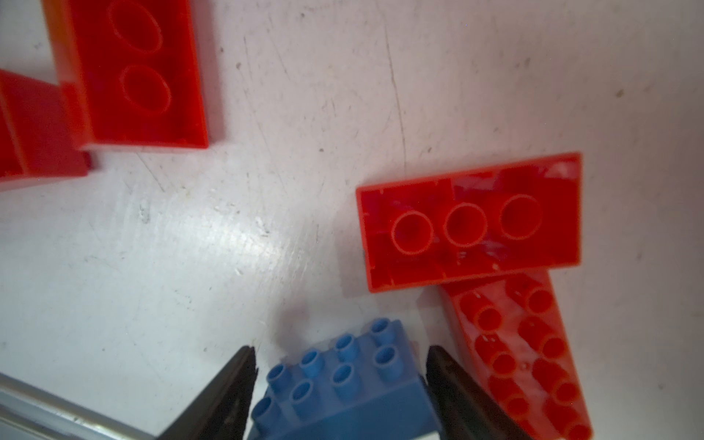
If you crop this photo from the bottom edge upward, is the blue lego located at [353, 393] the last of the two to be cut away, compared with the red lego located at [487, 222]?
A: yes B: no
Answer: B: no
Splitting the photo into two halves along a vertical line through the gripper, is the red lego located at [487, 222] missing from the right or left part?
A: left B: right
Answer: A: left
In the camera image, which one lacks the other on its left side: the blue lego located at [353, 393] or the red lego located at [487, 222]?
A: the blue lego B: the red lego
Answer: A: the blue lego
